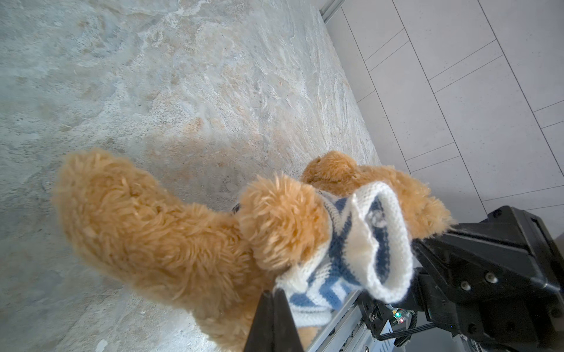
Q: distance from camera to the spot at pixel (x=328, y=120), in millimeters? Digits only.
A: 492
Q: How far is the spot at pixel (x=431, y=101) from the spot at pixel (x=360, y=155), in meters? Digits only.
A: 0.252
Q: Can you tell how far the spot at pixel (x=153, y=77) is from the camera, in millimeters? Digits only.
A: 256
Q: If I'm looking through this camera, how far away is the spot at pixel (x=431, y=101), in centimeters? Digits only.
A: 55.5
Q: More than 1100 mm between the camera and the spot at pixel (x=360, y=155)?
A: no
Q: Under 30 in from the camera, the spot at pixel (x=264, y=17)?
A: yes
